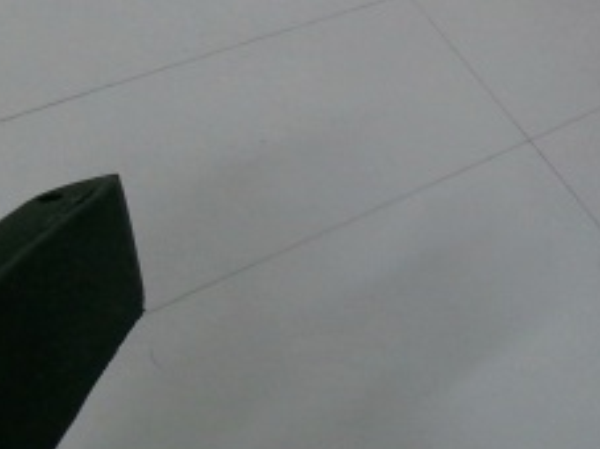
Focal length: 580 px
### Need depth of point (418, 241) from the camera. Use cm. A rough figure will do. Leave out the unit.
20

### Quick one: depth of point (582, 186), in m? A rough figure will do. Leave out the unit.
0.21

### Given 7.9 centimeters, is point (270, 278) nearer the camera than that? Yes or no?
no

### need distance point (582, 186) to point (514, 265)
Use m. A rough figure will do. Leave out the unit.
0.05

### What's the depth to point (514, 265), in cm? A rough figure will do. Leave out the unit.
19

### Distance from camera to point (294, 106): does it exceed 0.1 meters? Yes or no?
yes

